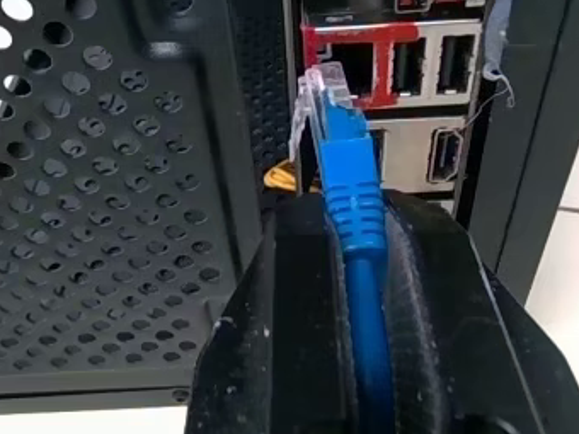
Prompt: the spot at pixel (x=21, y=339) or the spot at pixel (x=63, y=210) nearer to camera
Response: the spot at pixel (x=63, y=210)

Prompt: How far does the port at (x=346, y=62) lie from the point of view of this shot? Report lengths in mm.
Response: 124 millimeters

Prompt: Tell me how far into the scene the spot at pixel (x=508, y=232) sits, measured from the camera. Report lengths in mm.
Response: 158 millimeters

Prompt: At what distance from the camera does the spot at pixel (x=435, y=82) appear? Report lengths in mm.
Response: 126 millimeters

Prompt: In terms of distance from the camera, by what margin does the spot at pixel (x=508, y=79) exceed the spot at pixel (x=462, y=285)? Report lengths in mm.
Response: 53 millimeters

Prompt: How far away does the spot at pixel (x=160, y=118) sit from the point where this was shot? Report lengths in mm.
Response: 127 millimeters

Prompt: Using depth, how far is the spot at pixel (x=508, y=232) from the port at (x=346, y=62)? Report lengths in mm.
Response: 62 millimeters

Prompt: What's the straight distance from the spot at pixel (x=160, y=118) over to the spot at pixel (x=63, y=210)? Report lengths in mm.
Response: 35 millimeters

